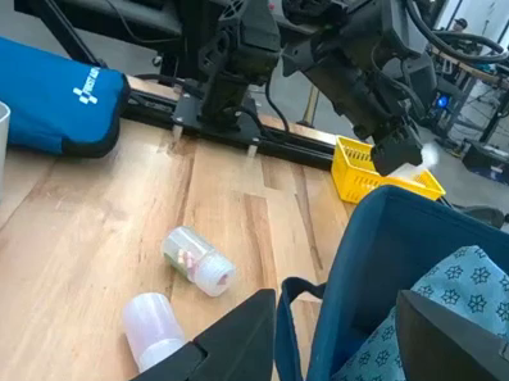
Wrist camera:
Q1. How much does the white vial seen at [198, 261] measure along its longest side? Measure in metres. Just the number.
A1. 0.066

Q2. In the real world, how wide is the white vial seen at [198, 261]? Measure in metres. Just the number.
A2. 0.032

